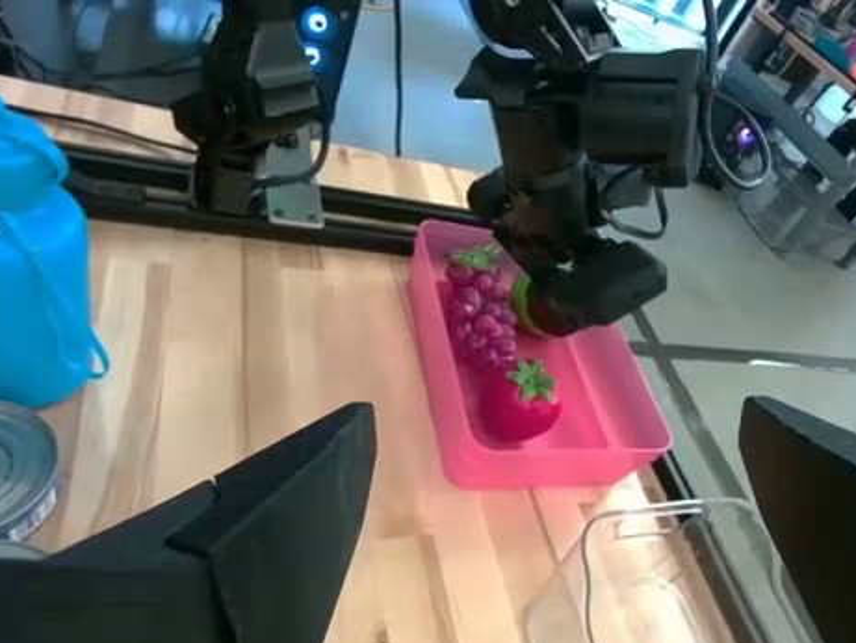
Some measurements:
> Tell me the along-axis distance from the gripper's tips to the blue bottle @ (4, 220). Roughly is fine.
0.19 m.
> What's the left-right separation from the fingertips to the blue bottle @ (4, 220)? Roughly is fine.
Left: 0.26 m.
